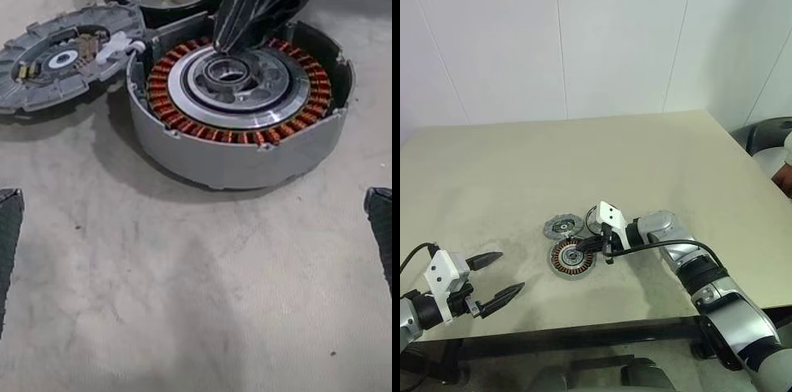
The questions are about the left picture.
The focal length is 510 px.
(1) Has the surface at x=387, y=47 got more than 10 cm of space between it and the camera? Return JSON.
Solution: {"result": true}
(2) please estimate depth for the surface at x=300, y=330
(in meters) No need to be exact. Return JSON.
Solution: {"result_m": 0.17}
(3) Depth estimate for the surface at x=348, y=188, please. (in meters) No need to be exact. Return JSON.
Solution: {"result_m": 0.21}
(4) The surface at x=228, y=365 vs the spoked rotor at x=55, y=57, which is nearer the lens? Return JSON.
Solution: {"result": "surface at x=228, y=365"}
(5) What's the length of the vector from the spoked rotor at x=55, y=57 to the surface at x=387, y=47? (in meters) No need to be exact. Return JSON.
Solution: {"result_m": 0.17}
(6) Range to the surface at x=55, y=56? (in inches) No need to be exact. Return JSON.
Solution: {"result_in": 9}
